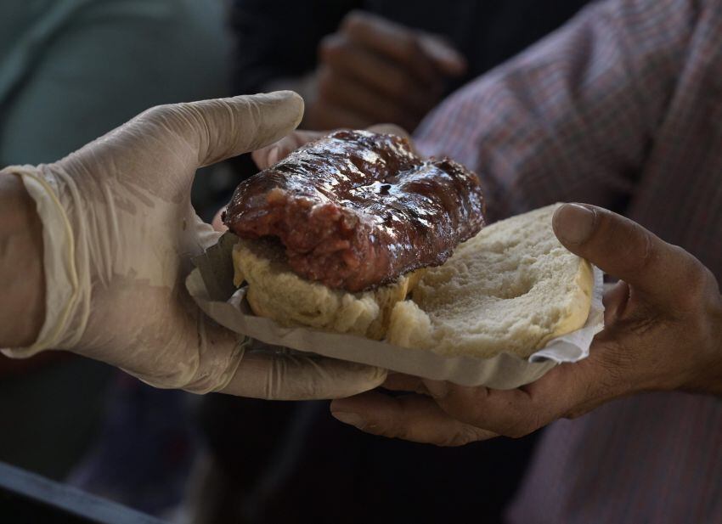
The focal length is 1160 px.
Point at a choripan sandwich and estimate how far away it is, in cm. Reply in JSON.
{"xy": [399, 253], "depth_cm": 49.8}
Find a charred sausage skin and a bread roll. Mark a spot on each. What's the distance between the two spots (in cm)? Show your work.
Charred sausage skin: at (358, 210), depth ≈ 50.3 cm
Bread roll: at (499, 293), depth ≈ 54.6 cm
Difference across the image ≈ 7.6 cm
Depth difference = 54.6 − 50.3 = 4.3 cm
Total distance = √(difference across the image² + depth difference²) = √(7.6² + 4.3²) = 8.7 cm
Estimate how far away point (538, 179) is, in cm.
76.0
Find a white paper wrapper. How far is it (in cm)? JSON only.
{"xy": [380, 352], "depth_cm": 48.1}
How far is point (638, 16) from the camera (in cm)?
76.8
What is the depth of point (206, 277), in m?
0.500
